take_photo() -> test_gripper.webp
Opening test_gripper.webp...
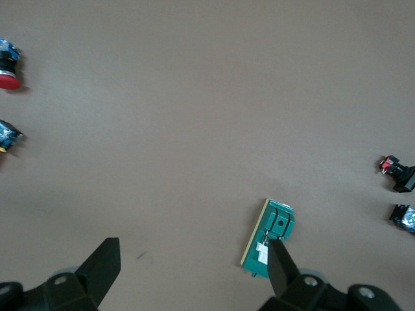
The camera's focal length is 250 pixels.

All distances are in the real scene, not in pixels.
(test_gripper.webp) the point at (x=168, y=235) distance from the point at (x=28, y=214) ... 23.2 cm.
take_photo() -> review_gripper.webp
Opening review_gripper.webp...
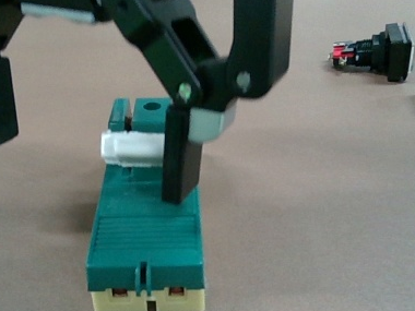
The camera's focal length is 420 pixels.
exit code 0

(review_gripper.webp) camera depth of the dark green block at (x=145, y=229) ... 16.0 cm.
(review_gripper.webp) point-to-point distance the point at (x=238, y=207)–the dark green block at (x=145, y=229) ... 7.2 cm.
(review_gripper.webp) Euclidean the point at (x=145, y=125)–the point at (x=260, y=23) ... 8.2 cm.
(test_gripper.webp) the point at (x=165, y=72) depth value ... 44.9 cm.
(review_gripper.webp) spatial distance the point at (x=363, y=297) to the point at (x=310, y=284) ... 2.1 cm.
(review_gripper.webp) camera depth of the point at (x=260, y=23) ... 13.1 cm.
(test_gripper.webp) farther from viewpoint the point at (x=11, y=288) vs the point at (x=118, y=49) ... The point at (x=118, y=49).
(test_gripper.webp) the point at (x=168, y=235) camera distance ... 42.2 cm.
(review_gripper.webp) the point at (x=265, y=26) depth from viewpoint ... 13.1 cm.
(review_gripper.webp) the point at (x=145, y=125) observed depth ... 19.6 cm.
